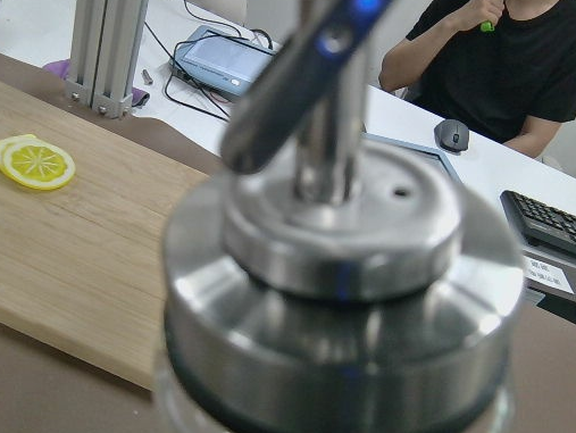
> Given the spot at (455, 44) and the spot at (85, 43), return the one closer to the camera.
The spot at (85, 43)
> distance from camera to the spot at (208, 342)?
0.122 meters
> Let me know the depth of the spot at (492, 411).
0.140 meters
> Tell me the distance between the spot at (208, 342) and the spot at (330, 315).
0.029 meters
> Which has the lower depth value, the spot at (191, 25) or the spot at (330, 315)?
The spot at (330, 315)
> Where along the depth axis is the spot at (490, 393), counting from the camera?
0.135 meters
